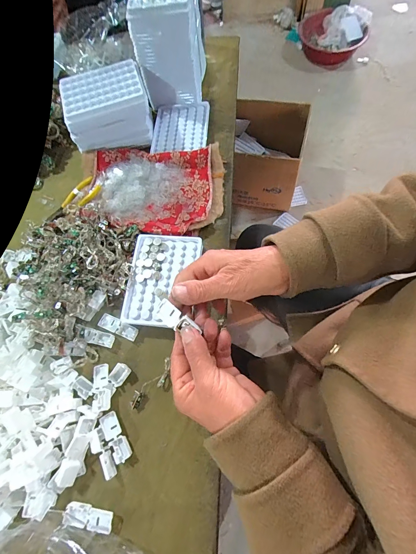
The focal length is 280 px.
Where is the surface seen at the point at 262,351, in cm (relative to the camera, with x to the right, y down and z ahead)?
(20.0, 27.4, 102.6)

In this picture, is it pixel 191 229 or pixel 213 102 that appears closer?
pixel 191 229

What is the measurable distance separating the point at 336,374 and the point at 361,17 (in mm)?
2000

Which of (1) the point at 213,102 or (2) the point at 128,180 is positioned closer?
(2) the point at 128,180

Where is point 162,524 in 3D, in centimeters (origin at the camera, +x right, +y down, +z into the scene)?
(-4.9, 26.7, 30.1)

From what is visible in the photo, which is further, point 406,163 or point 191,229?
point 406,163

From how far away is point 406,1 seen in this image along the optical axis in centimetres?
169.9

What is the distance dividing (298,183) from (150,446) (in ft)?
4.00

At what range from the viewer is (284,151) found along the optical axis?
47.33 inches

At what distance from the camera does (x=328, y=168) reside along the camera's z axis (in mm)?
1271

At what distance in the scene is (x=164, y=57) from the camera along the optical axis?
436 mm

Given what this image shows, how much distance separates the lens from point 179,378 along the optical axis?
0.28 meters

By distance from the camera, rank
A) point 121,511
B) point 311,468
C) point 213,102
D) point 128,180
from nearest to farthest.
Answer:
1. point 311,468
2. point 121,511
3. point 128,180
4. point 213,102

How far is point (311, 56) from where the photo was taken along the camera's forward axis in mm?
1472

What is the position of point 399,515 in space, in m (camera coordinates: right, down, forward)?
(0.110, 0.137, 0.160)

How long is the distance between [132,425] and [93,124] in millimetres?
438

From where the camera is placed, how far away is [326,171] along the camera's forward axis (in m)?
1.27

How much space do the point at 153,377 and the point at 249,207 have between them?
1015mm

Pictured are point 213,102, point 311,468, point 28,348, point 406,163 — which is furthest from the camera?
point 406,163

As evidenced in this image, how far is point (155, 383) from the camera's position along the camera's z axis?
356 millimetres

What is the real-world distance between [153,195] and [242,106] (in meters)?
0.86

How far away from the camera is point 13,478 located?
0.29 meters

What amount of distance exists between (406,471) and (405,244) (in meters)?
0.19
